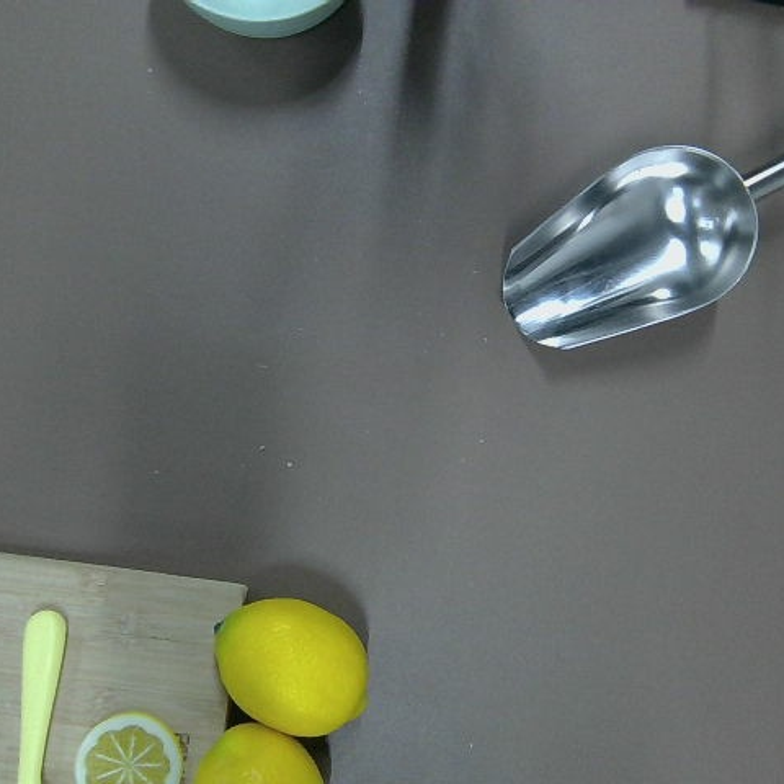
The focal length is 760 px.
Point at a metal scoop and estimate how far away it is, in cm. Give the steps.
Pixel: (636, 245)
Endpoints: (676, 146), (725, 293)
Size in the image = √((725 − 676)² + (293 − 146)²) = 155 px
True size ≈ 9.0 cm
Depth = focal length × true size / size in the image = 760 × 9.0 / 155 = 44.1 cm
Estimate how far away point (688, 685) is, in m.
0.456
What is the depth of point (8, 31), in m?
0.471
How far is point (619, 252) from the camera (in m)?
0.451
